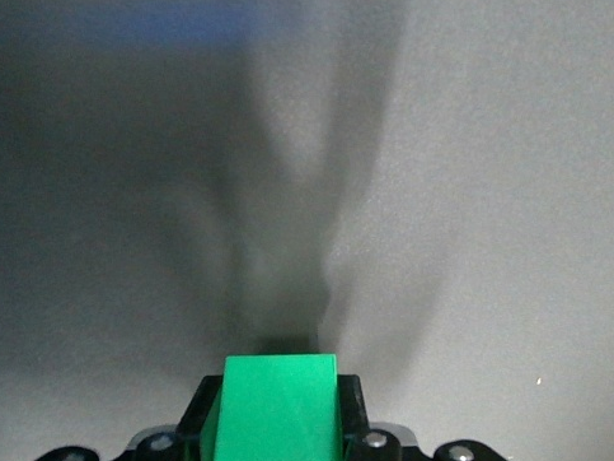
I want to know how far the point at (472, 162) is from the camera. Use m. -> The camera sees the point at (472, 162) at a depth of 0.139 metres.
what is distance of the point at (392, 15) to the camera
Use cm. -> The camera is separated from the point at (392, 15) by 11.1 centimetres.
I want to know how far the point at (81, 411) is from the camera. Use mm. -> From the viewpoint of this photo, the point at (81, 411) is 184 millimetres away.
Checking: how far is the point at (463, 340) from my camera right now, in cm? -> Looking through the camera, the point at (463, 340) is about 19.1 centimetres away.
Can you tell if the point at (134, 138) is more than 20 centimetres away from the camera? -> nope
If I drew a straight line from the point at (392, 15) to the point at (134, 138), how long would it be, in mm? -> In the real scene, the point at (392, 15) and the point at (134, 138) are separated by 67 millimetres, point to point.
